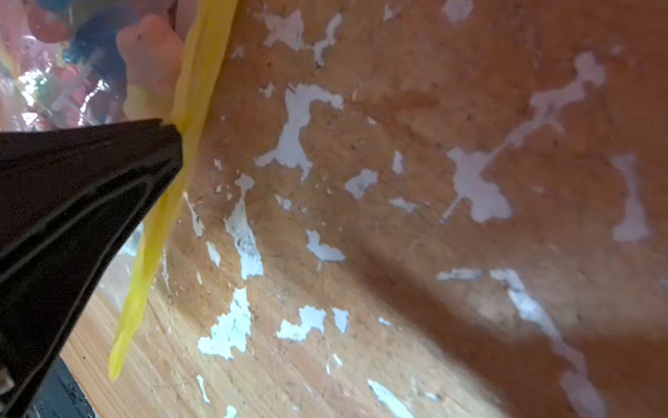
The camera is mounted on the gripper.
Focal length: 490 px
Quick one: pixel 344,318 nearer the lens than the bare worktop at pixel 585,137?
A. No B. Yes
A
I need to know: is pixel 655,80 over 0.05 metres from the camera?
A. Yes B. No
A
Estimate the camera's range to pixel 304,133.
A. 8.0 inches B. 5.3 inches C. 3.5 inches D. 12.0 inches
B
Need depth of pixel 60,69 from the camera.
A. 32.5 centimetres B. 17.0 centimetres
B
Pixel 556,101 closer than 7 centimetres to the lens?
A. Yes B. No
B
